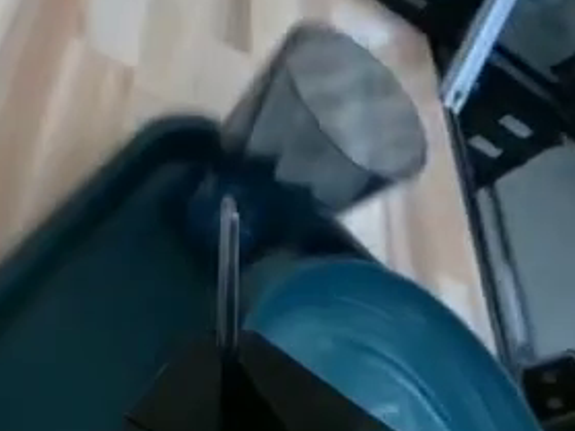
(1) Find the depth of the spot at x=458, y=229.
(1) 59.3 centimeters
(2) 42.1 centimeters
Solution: 1
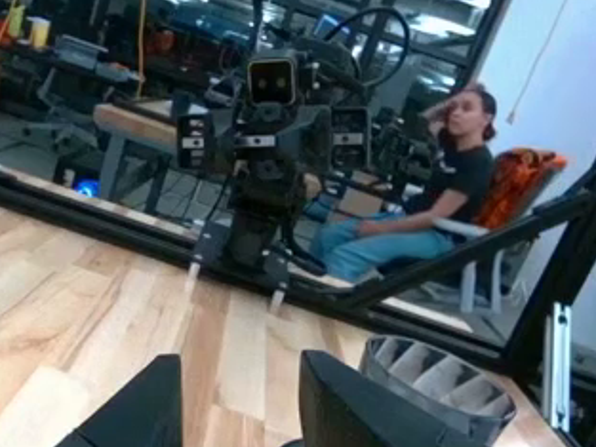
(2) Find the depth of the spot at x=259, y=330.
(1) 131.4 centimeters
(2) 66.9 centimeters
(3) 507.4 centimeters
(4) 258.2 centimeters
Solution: 2
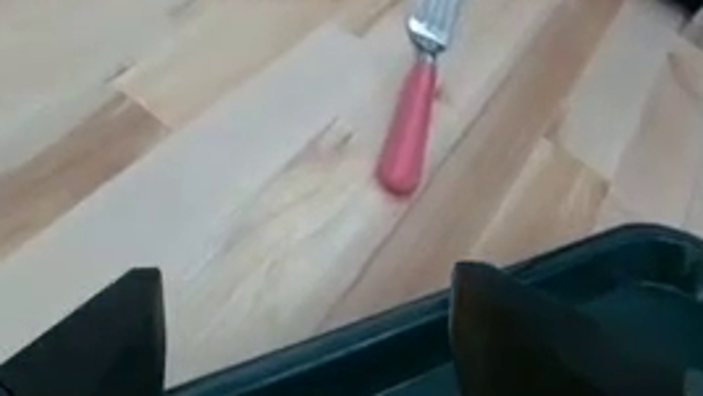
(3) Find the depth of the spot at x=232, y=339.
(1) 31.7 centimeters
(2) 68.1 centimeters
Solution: 1
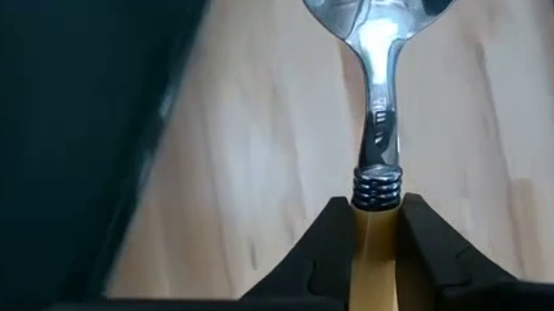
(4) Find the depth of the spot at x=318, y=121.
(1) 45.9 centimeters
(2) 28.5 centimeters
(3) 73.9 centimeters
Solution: 2
